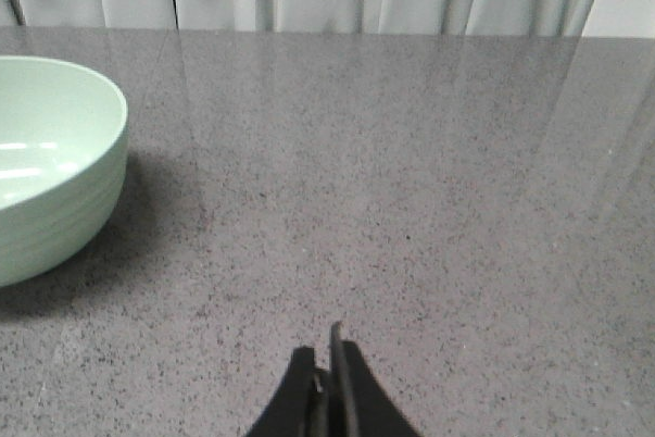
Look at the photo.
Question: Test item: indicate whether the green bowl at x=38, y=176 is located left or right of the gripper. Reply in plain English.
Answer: That's left.

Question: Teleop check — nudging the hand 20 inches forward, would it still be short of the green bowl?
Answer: no

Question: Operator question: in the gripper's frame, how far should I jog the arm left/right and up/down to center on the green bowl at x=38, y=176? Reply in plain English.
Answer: It's 8.7 inches to the left and 1.2 inches down in the gripper's frame.

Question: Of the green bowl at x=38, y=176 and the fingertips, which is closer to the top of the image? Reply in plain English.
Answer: The green bowl at x=38, y=176 is closer to the top edge than the fingertips.

